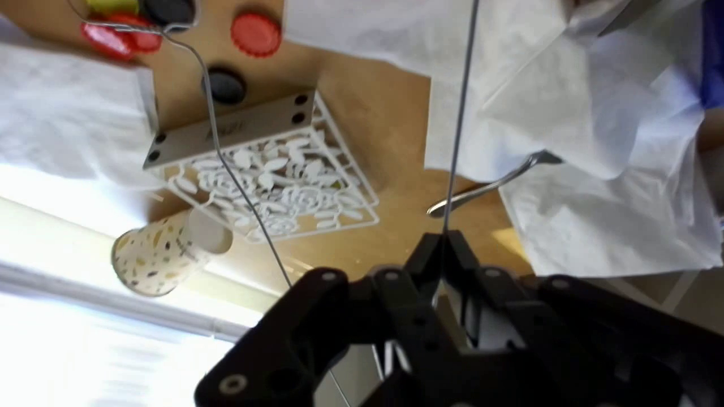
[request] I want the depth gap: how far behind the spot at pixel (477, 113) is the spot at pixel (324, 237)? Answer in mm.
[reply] Seen from the camera, the spot at pixel (324, 237) lies further off than the spot at pixel (477, 113) by about 205 mm.
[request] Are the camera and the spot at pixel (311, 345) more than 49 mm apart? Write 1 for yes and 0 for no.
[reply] 1
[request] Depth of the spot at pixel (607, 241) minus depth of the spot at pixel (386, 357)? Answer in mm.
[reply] Seen from the camera, the spot at pixel (607, 241) lies further off than the spot at pixel (386, 357) by about 266 mm.
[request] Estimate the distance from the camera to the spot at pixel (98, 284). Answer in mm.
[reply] The spot at pixel (98, 284) sits 555 mm from the camera.
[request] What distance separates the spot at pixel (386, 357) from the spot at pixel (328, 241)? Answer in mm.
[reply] From the spot at pixel (386, 357) to the spot at pixel (328, 241) it is 418 mm.
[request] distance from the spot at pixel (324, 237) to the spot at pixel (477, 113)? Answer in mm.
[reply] Taking depth into account, the spot at pixel (324, 237) and the spot at pixel (477, 113) are 269 mm apart.
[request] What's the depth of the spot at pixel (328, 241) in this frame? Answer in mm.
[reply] The distance from the camera to the spot at pixel (328, 241) is 528 mm.
